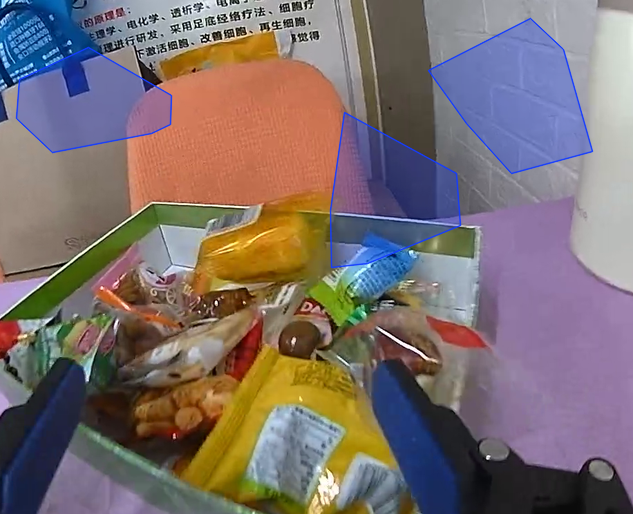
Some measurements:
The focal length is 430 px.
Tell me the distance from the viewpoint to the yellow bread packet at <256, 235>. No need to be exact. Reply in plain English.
About 29 centimetres from the camera.
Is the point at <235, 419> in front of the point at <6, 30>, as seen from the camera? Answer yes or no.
Yes.
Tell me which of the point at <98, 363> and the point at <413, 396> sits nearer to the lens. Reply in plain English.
The point at <413, 396> is nearer the lens.
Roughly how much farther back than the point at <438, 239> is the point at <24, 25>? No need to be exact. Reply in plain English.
Looks like 34 centimetres.
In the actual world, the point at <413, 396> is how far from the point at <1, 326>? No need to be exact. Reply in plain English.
Straight line: 25 centimetres.
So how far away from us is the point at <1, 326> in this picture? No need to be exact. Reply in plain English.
That's 22 centimetres.
